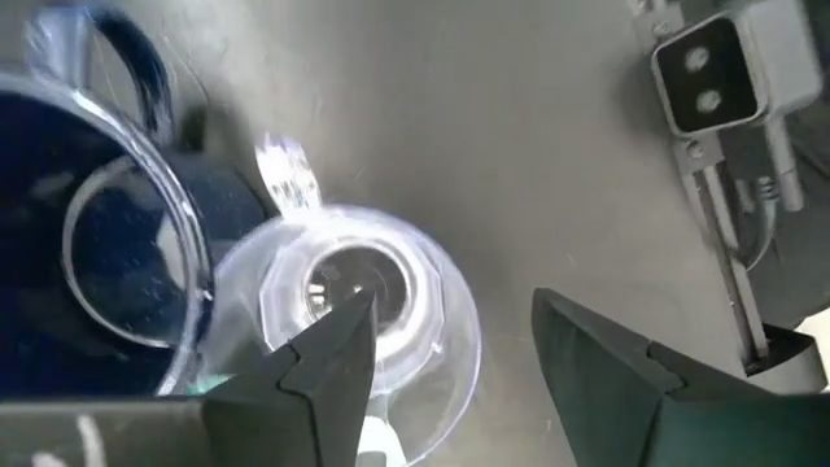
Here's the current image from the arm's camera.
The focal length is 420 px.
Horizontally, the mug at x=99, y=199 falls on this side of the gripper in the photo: left
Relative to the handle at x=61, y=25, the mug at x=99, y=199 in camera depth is farther.
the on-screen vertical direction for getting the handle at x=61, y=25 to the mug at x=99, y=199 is down
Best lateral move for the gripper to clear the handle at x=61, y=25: right.
